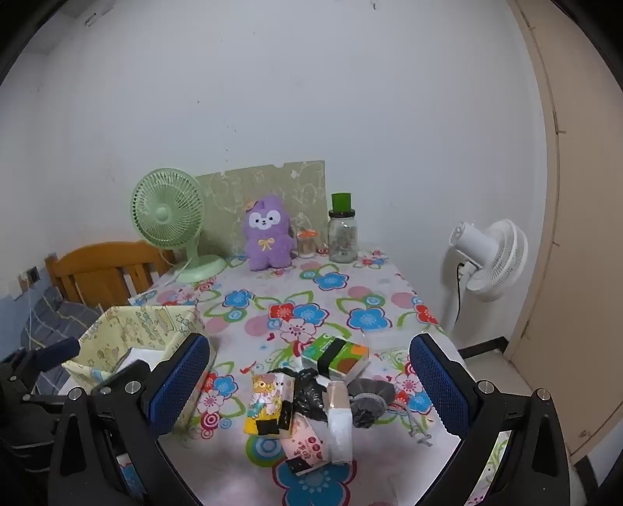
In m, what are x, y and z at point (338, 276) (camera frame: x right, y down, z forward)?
(0.071, 0.025, 0.586)

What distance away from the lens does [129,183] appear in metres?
0.66

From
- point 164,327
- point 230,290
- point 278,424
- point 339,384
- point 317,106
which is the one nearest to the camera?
point 278,424

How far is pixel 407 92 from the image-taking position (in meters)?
0.58

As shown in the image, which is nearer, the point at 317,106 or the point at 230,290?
the point at 230,290

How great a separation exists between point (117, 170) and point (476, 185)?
1349 mm

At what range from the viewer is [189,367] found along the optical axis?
0.272ft

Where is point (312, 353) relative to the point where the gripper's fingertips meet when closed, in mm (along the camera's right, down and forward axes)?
(3, 73, 161)

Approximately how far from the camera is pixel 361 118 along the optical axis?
2.045 ft

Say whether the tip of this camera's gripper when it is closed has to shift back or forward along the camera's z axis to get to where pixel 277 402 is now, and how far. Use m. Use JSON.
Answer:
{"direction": "forward", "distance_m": 0.091}

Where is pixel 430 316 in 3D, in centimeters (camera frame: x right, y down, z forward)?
(22.7, 9.3, 40.2)

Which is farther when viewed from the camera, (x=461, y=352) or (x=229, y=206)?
(x=461, y=352)

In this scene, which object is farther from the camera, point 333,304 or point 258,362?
point 333,304

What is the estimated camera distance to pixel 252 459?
0.632 ft

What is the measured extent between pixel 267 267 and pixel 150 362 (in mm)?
410

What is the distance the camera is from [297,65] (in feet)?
1.79

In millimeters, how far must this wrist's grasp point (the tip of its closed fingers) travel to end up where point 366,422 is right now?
167

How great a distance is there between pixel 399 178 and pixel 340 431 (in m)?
0.72

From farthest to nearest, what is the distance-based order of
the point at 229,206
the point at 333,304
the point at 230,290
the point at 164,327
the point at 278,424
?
the point at 229,206
the point at 230,290
the point at 333,304
the point at 164,327
the point at 278,424

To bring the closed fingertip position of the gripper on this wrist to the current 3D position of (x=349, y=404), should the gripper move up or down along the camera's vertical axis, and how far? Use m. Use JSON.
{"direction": "down", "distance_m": 0.114}

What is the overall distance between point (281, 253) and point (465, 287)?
2.020ft

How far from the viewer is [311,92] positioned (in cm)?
58.9

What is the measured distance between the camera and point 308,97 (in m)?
0.60

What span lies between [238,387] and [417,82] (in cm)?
94.2

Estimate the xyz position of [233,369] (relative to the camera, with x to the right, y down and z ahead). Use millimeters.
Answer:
(-115, 155, 327)

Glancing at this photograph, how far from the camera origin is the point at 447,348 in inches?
12.55

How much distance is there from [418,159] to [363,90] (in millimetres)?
288
